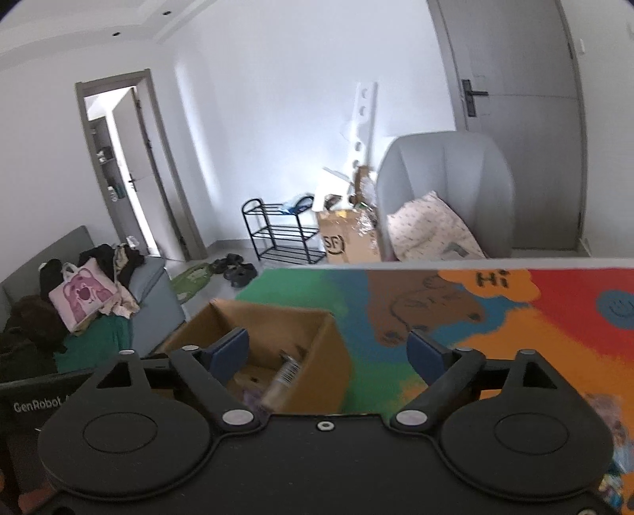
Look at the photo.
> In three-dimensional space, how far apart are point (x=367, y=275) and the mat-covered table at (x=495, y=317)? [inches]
9.1 in
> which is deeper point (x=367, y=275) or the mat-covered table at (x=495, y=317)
point (x=367, y=275)
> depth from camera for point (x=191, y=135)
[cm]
240.8 cm
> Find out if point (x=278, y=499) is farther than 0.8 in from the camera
yes
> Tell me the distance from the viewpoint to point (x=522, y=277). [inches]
15.2 in
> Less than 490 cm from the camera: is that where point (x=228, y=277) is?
yes
